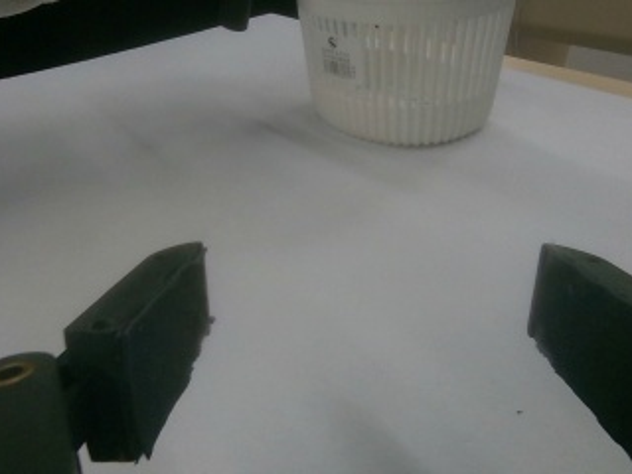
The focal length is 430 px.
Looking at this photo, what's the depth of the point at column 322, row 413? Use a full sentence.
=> The camera sees the point at column 322, row 413 at a depth of 15.9 cm.
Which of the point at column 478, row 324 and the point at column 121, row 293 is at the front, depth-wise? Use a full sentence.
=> Of the point at column 478, row 324 and the point at column 121, row 293, the camera is closer to the point at column 121, row 293.
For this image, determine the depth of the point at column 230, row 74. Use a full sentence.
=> The camera sees the point at column 230, row 74 at a depth of 44.6 cm.
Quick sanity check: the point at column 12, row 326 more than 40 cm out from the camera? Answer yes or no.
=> no
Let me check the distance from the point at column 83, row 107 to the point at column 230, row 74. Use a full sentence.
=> A string stretched from the point at column 83, row 107 to the point at column 230, row 74 would measure 14.2 cm.
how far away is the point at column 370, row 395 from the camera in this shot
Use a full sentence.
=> The camera is separated from the point at column 370, row 395 by 16.3 cm.
